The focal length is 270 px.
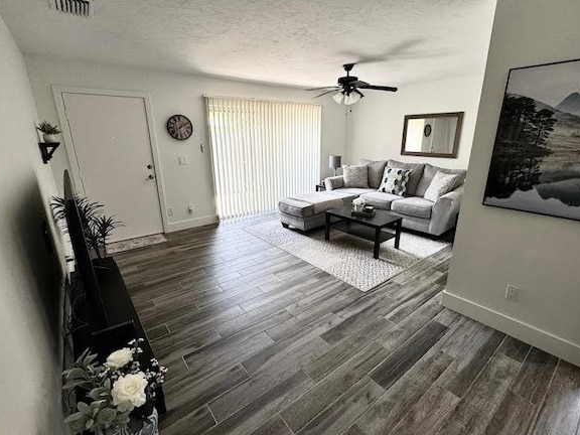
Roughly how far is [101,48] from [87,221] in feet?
5.77

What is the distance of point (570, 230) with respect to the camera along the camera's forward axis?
1656 millimetres

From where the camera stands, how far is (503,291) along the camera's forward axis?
2.02 m

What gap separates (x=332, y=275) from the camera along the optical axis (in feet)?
9.57

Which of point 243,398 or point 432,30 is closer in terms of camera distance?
point 243,398

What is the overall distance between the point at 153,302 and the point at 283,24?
264 centimetres

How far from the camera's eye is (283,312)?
7.70 ft

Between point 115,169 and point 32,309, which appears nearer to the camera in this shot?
point 32,309

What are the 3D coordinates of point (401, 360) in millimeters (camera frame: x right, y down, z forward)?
(747, 960, 1818)

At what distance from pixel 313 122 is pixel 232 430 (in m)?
5.20

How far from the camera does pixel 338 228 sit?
3.84m

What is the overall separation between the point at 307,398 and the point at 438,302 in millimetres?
1499

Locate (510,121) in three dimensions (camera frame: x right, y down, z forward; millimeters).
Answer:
(1432, -626, 1752)

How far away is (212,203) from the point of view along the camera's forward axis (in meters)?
4.67

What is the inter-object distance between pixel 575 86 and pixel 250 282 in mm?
2797

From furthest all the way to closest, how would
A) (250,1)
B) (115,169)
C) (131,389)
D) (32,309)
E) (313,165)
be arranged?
(313,165) → (115,169) → (250,1) → (32,309) → (131,389)

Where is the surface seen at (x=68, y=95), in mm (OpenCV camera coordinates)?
(-2614, -1450, 3291)

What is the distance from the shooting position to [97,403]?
35.2 inches

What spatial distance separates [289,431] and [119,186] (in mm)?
3668

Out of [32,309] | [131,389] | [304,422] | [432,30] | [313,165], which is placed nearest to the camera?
[131,389]

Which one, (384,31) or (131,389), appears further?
(384,31)

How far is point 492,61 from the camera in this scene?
1.78m

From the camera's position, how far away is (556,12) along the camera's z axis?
153 centimetres
